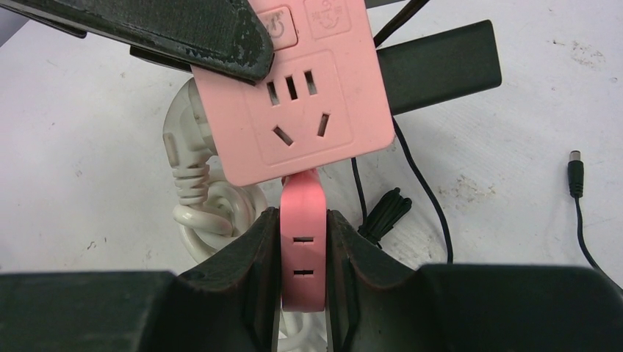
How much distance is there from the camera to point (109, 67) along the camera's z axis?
371mm

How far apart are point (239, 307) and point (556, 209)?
0.235 meters

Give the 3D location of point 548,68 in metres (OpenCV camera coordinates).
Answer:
(0.186, -0.083, 0.245)

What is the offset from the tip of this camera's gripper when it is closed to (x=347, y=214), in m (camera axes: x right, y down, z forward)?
(0.032, 0.012, 0.096)

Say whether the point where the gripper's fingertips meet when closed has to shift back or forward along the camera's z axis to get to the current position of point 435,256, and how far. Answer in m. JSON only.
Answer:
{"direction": "forward", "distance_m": 0.071}

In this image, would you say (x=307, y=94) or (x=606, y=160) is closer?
(x=307, y=94)

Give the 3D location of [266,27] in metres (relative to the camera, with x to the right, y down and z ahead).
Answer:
(-0.013, -0.046, 0.099)

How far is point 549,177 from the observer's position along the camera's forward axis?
21.9cm

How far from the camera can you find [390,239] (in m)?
0.231

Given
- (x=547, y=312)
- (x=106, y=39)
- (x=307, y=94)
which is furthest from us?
(x=106, y=39)

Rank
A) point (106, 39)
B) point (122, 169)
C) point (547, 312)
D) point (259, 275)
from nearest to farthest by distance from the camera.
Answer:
point (547, 312), point (259, 275), point (122, 169), point (106, 39)

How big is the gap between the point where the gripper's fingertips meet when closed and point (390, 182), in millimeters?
117

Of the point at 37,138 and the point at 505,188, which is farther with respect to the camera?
the point at 37,138

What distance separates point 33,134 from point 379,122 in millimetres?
428

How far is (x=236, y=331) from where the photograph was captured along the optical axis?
0.191 feet

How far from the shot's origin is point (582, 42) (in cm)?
24.5

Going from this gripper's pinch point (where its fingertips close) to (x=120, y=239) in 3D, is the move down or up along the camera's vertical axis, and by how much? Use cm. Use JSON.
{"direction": "down", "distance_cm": 4.0}

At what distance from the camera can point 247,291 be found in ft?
0.223

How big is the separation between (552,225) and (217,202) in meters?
0.214

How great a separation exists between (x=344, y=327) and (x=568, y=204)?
211mm

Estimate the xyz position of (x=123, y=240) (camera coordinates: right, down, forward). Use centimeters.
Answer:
(-16.8, 5.9, 28.6)

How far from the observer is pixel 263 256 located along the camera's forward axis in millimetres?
90

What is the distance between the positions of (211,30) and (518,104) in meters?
0.240

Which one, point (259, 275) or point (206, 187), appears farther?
point (206, 187)

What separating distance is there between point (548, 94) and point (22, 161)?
0.517 metres

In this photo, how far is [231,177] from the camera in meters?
0.110

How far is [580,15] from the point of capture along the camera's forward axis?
25.3 cm
